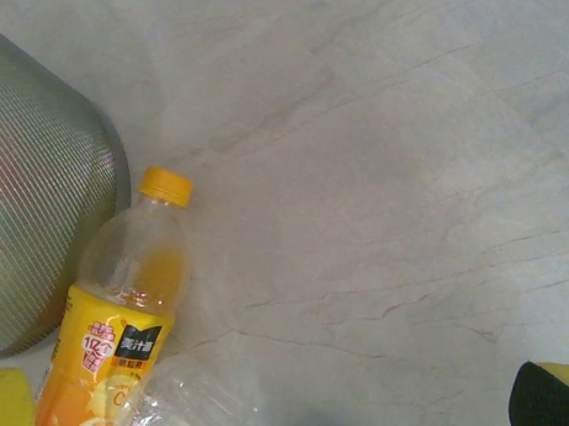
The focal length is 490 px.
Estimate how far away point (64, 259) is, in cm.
28.2
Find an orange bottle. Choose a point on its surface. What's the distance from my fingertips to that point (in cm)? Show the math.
Where the fingertips would meet: at (271, 390), depth: about 9.3 cm
Orange bottle: at (126, 293), depth: about 26.3 cm
Ahead = object depth - fingertip depth = 26.3 - 9.3 = 17.0 cm
Right of the fingertips: about -7.6 cm
Down from the fingertips: about 1.1 cm
Total distance = sqrt(ahead^2 + right^2 + down^2) = sqrt(17.0^2 + (-7.6)^2 + 1.1^2) = 18.7 cm
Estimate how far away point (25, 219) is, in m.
0.253
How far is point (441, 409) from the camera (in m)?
0.252
